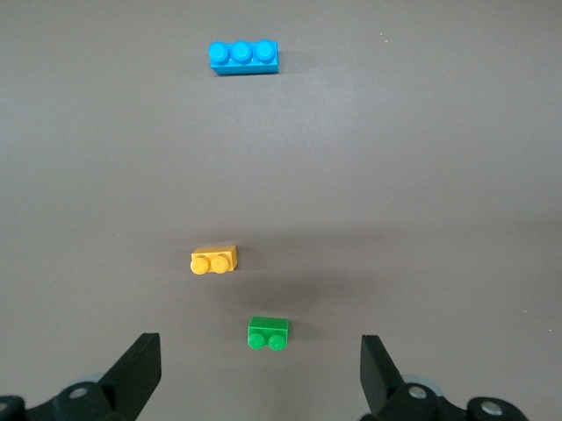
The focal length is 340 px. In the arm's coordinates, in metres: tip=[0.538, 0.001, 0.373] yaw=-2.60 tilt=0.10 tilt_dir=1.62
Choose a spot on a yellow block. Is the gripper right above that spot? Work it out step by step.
Yellow block: at (207, 259)
Where the gripper would land: (289, 210)
Gap right in the image ≈ -0.123 m
Gap up in the image ≈ -0.067 m
Image right, in the arm's axes = (cos(yaw), sin(yaw)) = (cos(-2.60), sin(-2.60)) = (-0.857, -0.516)
Image up, in the arm's axes = (-sin(yaw), cos(yaw)) = (0.516, -0.857)
Move = gap right × image right + gap up × image up = -0.123 × (-0.857, -0.516) + (-0.067) × (0.516, -0.857) = (0.071, 0.121) m
New position = tip + move = (0.538, 0.001) + (0.071, 0.121) = (0.609, 0.122) m
Distance to move = √(0.071² + 0.121²) = 0.140 m
Lined up (within 0.02 m)? 0.140 ≥ 0.02, so no
